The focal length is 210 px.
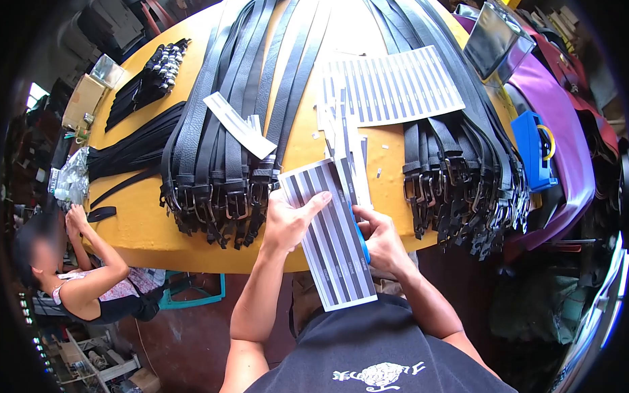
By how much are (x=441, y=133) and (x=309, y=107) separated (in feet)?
0.96

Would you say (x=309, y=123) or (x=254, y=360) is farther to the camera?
(x=309, y=123)

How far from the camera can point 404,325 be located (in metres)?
0.30

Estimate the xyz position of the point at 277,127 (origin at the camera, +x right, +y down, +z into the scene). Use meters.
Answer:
(-0.084, -0.154, 0.447)

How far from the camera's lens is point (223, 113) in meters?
0.42

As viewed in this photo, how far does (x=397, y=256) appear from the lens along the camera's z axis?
0.27m

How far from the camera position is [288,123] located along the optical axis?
45.0 cm

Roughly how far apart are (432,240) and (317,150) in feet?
0.99

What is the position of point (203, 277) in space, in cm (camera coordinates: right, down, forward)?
(-79.4, 56.9, 125.0)

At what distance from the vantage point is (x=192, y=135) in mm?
404

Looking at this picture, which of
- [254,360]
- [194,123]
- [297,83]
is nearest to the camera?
[254,360]

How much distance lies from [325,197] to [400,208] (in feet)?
0.60

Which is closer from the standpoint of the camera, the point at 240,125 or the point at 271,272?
the point at 271,272

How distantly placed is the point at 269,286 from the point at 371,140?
1.112 feet

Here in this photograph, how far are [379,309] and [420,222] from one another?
0.21 m

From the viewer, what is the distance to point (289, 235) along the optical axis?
0.866 ft

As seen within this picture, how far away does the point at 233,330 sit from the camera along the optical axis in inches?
11.68

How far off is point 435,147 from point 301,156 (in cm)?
28.3

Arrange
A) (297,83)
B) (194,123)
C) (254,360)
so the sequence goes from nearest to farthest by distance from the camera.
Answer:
(254,360) < (194,123) < (297,83)

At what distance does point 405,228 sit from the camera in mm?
374

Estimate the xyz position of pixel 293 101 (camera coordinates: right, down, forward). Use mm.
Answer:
(-50, -226, 457)

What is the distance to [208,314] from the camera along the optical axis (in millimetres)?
1301

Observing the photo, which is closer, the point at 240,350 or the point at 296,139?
the point at 240,350
